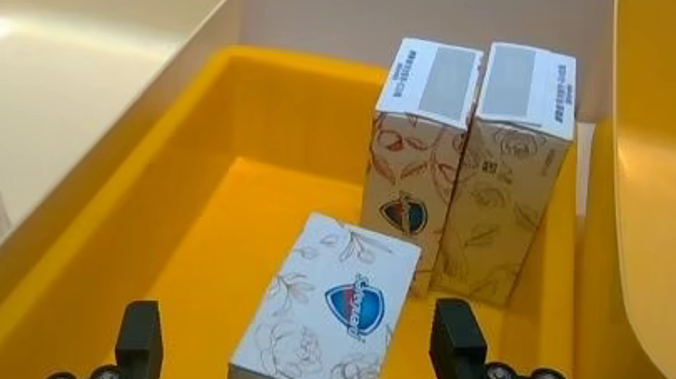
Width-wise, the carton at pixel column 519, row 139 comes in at 3 cm.
